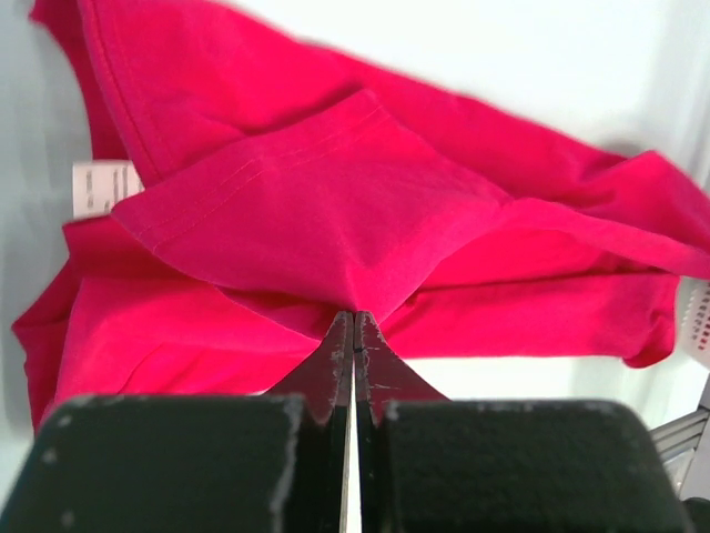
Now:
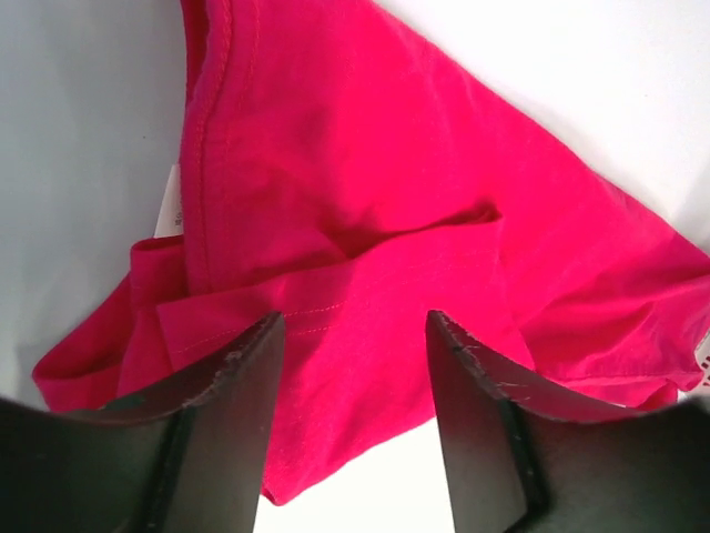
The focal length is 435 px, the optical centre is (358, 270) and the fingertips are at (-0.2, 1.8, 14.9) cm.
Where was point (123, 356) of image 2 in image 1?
[71, 309]
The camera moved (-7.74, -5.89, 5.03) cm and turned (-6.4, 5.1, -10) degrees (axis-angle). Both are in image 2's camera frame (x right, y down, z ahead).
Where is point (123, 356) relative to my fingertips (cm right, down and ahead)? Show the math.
Same point in image 1: (71, 309)
Lens distortion: small
Corrected for the turn = (71, 309) rotated by (6.4, -5.1, 10) degrees = (13, 204)
Shift in y = 204 - 356 = -152 px
Pixels from centre = 204 - 270 = -66 px
Depth = (focal length × move down - pixels from centre × move ahead) / shift = (435 × (-5.89) - (-66) × 5.03) / (-152) = (-2562.15 - (-331.98)) / (-152) = -2230.17 / (-152) = 14.7 cm
Right of the camera = (x - centre x) × depth / focal length = (123 - 358) × 14.7 / 435 = -7.9 cm
Down from the camera = (y - centre y) × depth / focal length = (356 - 270) × 14.7 / 435 = 2.9 cm
Offset = (right, down, depth) - fingertips = (-7.9, 2.9, 14.7) - (-0.2, 1.8, 14.9) = (-7.7, 1.1, -0.2) cm
Between the fingers? no
